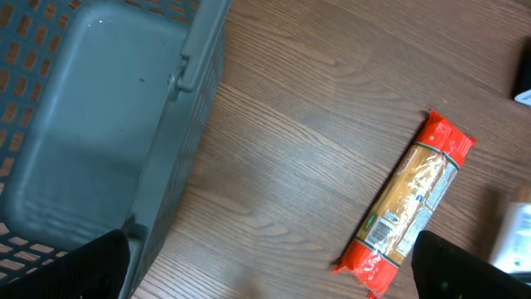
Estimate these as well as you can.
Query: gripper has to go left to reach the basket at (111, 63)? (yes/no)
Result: Yes.
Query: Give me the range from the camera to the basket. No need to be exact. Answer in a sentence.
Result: The camera sees the basket at a depth of 413 millimeters.
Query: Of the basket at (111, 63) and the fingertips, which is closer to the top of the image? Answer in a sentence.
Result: The basket at (111, 63) is nearer the top of the image than the fingertips.
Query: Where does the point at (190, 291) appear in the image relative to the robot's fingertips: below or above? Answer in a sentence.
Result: The point at (190, 291) appears below the robot's fingertips in the image.
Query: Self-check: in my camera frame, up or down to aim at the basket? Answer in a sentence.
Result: Pointing the TCP at the basket means moving it in the image up.
